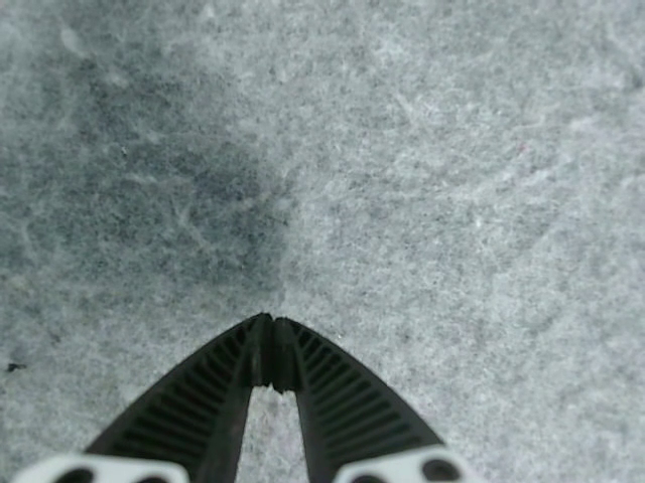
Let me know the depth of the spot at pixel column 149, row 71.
0.139 m
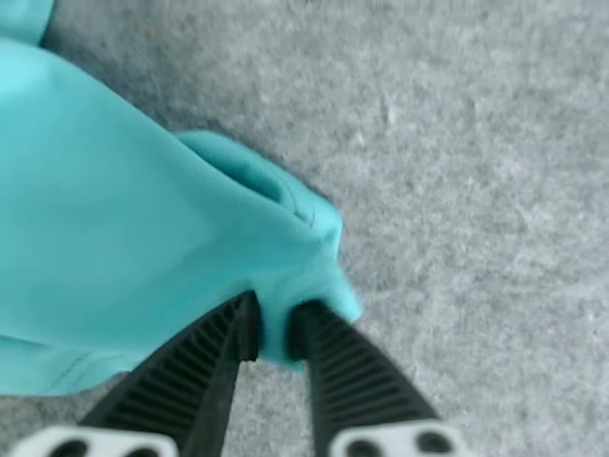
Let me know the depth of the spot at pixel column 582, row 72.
0.154 m
